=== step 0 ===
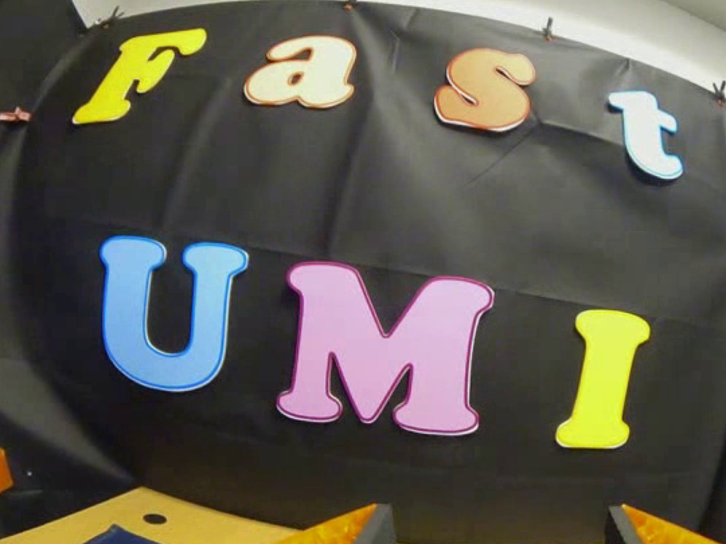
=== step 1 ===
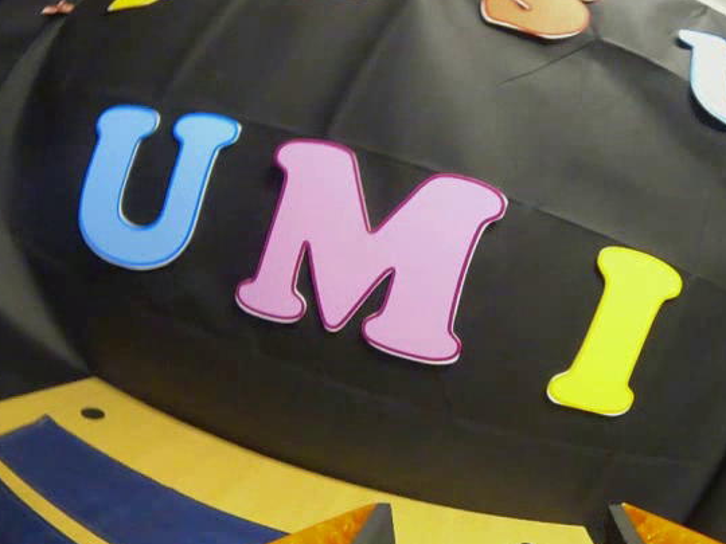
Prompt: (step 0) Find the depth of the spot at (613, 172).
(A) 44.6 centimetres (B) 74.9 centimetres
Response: (B) 74.9 centimetres

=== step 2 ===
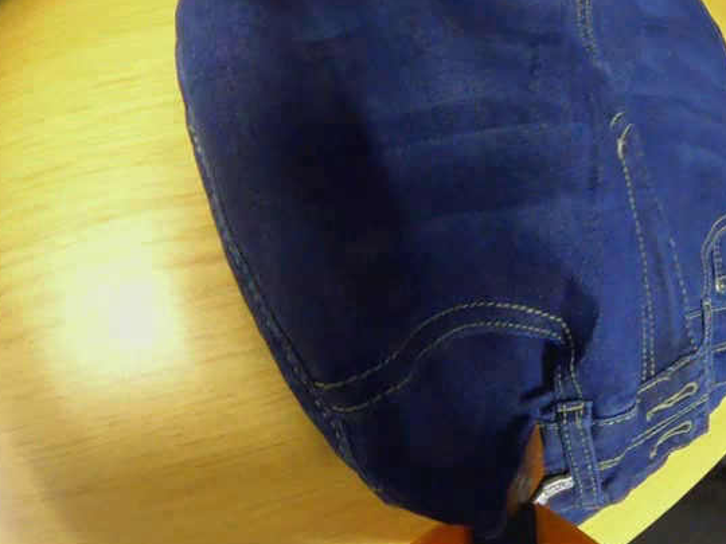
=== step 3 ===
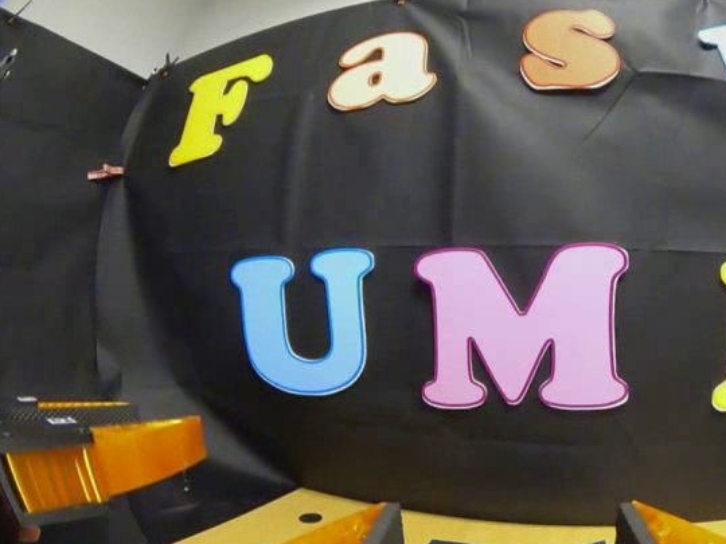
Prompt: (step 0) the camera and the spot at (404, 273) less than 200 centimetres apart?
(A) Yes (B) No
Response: (A) Yes

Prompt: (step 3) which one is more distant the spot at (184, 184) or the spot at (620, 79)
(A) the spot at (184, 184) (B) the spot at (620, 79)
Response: (A) the spot at (184, 184)

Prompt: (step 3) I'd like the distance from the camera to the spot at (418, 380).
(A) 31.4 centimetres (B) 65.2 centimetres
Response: (B) 65.2 centimetres

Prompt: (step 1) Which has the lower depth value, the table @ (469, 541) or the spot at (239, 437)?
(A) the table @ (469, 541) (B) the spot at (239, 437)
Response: (A) the table @ (469, 541)

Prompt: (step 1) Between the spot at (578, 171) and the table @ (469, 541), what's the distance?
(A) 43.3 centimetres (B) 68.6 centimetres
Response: (B) 68.6 centimetres

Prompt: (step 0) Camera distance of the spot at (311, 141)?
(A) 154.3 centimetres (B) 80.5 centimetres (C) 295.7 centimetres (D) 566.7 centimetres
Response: (B) 80.5 centimetres

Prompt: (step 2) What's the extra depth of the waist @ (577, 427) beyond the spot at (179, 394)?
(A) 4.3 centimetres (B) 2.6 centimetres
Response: (B) 2.6 centimetres

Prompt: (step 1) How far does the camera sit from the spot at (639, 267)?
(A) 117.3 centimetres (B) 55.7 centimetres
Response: (B) 55.7 centimetres

